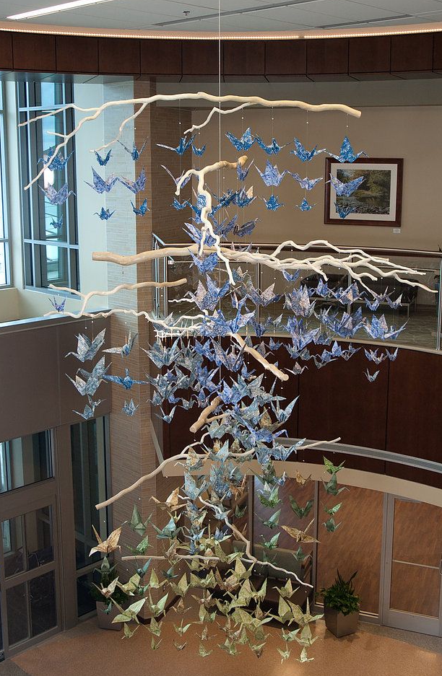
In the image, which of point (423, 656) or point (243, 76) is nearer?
point (243, 76)

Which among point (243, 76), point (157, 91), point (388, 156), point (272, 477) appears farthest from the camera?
point (388, 156)

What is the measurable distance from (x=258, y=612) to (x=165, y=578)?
0.44 meters

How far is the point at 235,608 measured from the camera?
342 cm

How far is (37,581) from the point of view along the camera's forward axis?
935 cm

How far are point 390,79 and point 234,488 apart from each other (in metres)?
5.90

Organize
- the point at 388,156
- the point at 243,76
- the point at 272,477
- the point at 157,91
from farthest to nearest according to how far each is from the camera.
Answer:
the point at 388,156 > the point at 157,91 > the point at 243,76 > the point at 272,477

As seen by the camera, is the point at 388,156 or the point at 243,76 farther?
the point at 388,156

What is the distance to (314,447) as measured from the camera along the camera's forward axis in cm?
860

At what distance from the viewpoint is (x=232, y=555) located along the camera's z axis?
327 cm

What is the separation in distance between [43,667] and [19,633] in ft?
1.85

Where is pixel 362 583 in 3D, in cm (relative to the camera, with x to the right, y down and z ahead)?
(191, 330, 1026)

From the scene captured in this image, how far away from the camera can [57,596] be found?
9.54 meters

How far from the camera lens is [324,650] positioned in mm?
9405

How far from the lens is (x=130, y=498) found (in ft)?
31.5

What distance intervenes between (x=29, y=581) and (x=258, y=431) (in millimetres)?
7070

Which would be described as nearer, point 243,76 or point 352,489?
point 243,76

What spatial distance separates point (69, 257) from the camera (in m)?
10.8

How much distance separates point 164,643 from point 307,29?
7084mm

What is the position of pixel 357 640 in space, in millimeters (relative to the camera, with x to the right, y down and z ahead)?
(1734, 3833, 9688)

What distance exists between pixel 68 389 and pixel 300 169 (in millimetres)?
4788

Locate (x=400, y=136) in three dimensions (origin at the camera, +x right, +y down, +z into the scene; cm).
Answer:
(250, -280, 1050)

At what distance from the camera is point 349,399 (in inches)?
331
